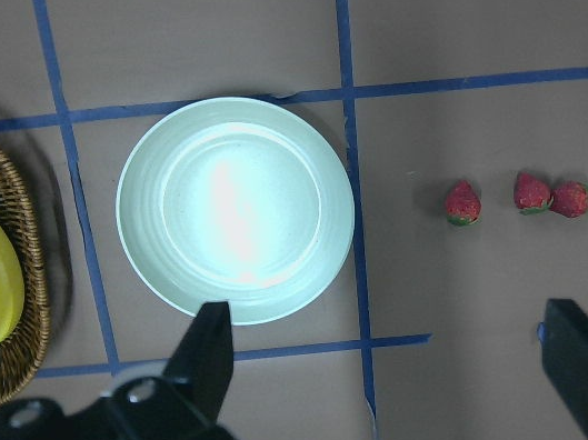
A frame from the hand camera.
> Which way should the gripper move sideways to back away from the red strawberry at (462, 205), right or left, from the camera's view?
left
> A gripper heading camera-left to come level with the red strawberry at (462, 205) halts here. Which error is this, stopped short or overshot?
overshot
